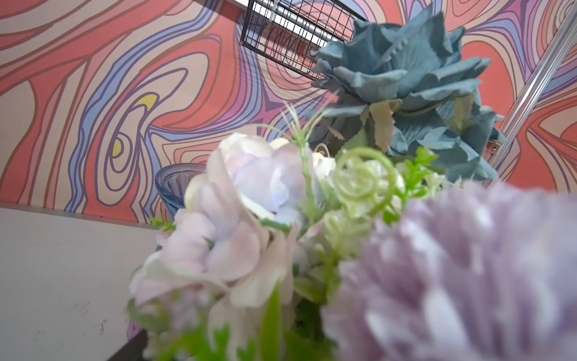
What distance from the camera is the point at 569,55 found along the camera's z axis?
564 millimetres

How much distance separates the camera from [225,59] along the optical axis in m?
0.47

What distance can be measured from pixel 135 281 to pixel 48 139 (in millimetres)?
548

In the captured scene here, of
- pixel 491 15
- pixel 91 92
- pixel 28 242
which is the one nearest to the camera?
pixel 28 242

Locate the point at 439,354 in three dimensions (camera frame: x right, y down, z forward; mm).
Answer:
(28, 30, 43)

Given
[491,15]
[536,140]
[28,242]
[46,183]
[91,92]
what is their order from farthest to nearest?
1. [536,140]
2. [491,15]
3. [46,183]
4. [91,92]
5. [28,242]

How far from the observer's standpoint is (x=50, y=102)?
1.442 feet

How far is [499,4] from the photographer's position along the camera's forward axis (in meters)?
0.54

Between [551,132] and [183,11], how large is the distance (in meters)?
0.90

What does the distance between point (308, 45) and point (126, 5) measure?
31.8 centimetres

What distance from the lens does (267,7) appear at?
0.42m

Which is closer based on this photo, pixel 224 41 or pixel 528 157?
pixel 224 41

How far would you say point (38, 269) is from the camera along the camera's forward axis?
1.217 ft

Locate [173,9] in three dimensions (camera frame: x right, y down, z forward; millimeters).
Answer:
(-199, -280, 427)

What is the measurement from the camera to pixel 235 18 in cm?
45.2

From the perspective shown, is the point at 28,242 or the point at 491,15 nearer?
the point at 28,242

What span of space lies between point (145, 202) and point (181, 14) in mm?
356

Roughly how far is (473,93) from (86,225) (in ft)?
1.98

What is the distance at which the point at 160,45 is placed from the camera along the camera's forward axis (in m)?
0.44

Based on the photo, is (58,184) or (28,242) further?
(58,184)

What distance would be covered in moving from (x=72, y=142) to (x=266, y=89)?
14.64 inches

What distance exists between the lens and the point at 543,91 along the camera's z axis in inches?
23.69

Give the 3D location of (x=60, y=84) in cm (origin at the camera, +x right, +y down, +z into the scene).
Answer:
(-38.8, -15.3, 43.4)
